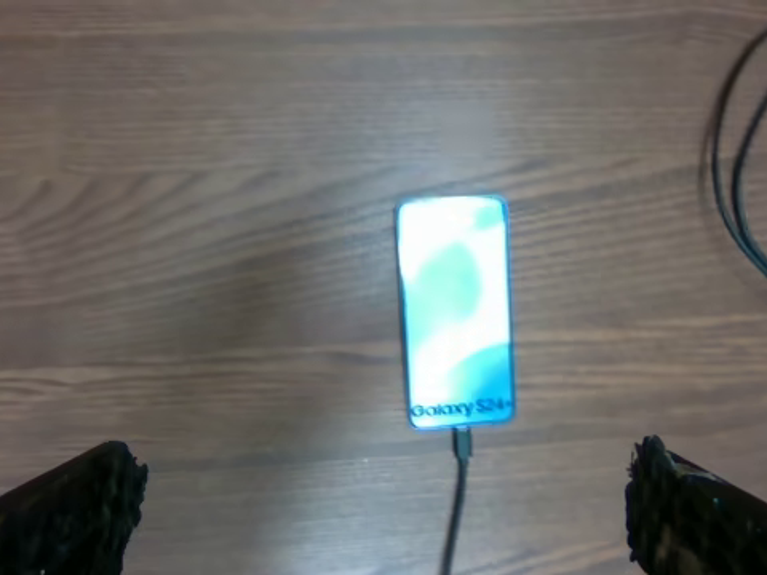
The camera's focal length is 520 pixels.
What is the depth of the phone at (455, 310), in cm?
35.9
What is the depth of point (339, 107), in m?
0.350
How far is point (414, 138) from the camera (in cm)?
35.6
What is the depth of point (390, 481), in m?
0.369
